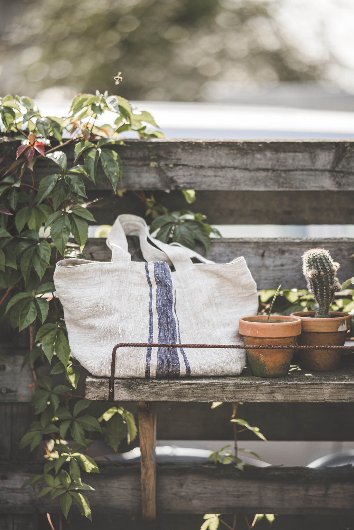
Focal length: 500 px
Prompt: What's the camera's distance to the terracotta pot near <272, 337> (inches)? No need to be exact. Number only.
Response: 38

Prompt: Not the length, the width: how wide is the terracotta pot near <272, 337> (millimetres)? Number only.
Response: 119

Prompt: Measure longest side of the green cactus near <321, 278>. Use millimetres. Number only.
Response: 146

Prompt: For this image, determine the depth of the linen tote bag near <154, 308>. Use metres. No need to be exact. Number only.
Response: 1.02

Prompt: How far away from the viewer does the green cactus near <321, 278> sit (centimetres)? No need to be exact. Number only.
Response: 104

